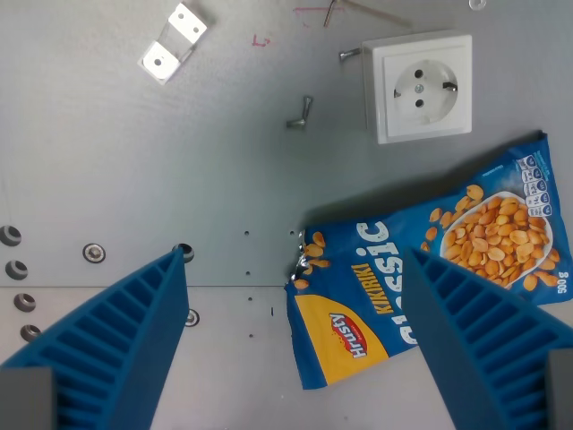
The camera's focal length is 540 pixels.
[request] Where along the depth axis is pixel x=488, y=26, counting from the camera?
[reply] 414 mm
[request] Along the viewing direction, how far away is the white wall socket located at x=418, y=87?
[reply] 386 mm
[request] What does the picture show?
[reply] A gripper's two blue fingers reach over a grey surface holding a blue snack bag, a white power socket, a few screws and a small clear and white piece.
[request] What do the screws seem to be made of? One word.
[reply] Metal
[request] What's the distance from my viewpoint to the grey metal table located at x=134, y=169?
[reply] 460 mm
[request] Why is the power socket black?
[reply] The power socket is actually white, not black.
